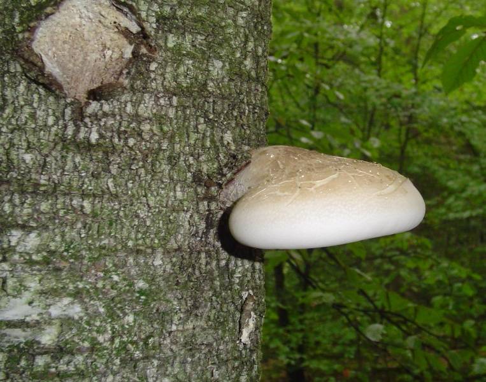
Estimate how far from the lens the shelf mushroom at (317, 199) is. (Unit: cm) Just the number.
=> 41.1
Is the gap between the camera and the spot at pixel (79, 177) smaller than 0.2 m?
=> No.
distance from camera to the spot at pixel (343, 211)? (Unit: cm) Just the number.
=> 40.7
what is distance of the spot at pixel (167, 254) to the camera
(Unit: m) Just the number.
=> 0.397
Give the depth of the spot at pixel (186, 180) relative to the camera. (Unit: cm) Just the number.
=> 40.5
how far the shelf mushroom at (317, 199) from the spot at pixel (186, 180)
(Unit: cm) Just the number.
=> 8.9
